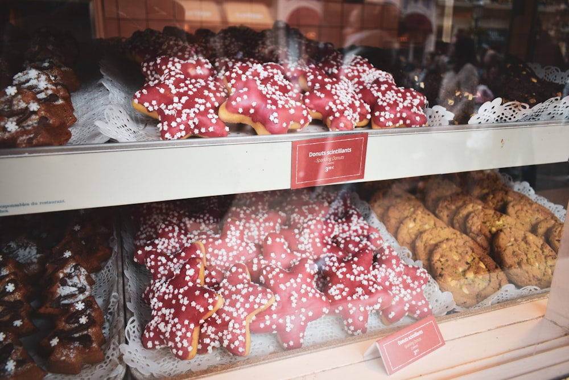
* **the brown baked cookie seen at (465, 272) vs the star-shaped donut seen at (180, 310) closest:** The star-shaped donut.
